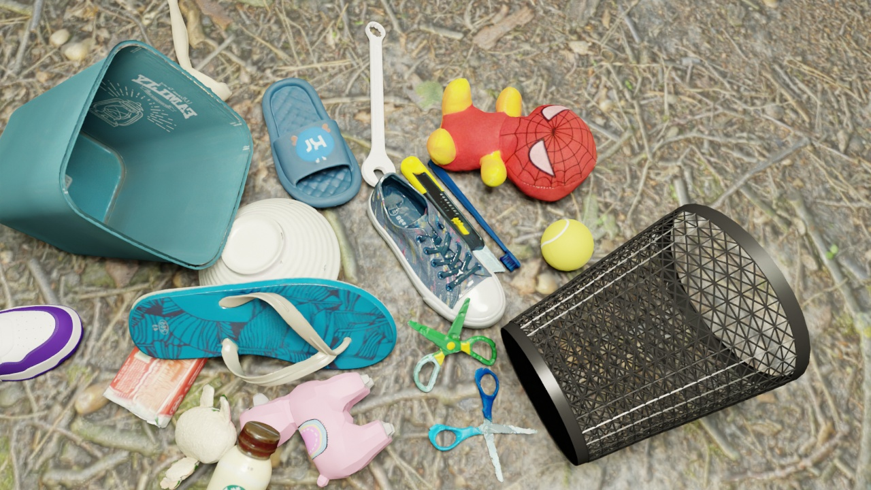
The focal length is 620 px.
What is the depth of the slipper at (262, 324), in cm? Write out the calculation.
Edge pixels: (129, 322), (394, 322)
Real size across the line of sight ~ 29.3 cm
Size in the image = 394 - 129 = 265 px
Depth = focal length * real size / size in the image = 620 * 29.3 / 265 = 68.6 cm
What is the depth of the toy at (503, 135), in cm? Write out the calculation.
Edge pixels: (441, 116), (595, 167)
Real size across the line of sight ~ 21.1 cm
Size in the image = sqrt((595 - 441)**2 + (167 - 116)**2) = 162 px
Depth = focal length * real size / size in the image = 620 * 21.1 / 162 = 80.8 cm
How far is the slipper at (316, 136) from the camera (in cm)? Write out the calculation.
Edge pixels: (275, 82), (337, 206)
Real size across the line of sight ~ 18.5 cm
Size in the image = sqrt((337 - 275)**2 + (206 - 82)**2) = 139 px
Depth = focal length * real size / size in the image = 620 * 18.5 / 139 = 82.5 cm
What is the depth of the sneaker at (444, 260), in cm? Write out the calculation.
Edge pixels: (374, 185), (496, 323)
Real size across the line of sight ~ 22.6 cm
Size in the image = sqrt((496 - 374)**2 + (323 - 185)**2) = 184 px
Depth = focal length * real size / size in the image = 620 * 22.6 / 184 = 76.2 cm
